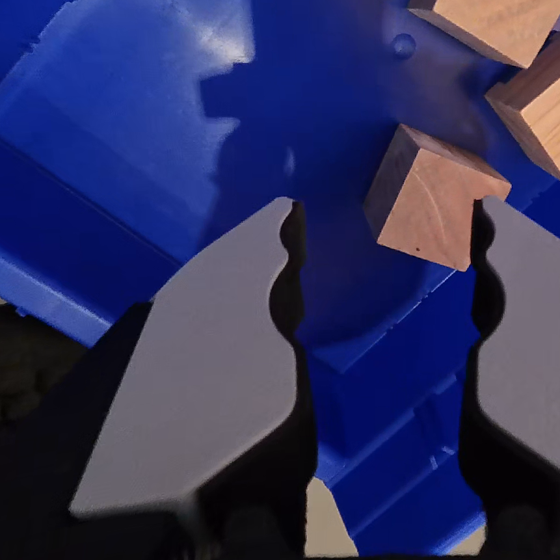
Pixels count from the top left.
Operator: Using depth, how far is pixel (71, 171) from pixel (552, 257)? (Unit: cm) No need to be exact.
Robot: Roughly 18 centimetres.
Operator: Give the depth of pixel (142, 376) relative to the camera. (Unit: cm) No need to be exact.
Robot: Somewhere near 9 centimetres.
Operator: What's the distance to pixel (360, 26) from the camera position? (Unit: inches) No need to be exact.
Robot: Depth: 7 inches.
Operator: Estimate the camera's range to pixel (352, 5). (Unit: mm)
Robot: Pixel (352, 5) sits about 182 millimetres away.
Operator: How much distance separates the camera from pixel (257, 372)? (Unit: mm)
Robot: It's 84 millimetres away.
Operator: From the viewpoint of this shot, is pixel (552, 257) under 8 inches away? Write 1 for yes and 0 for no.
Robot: 1
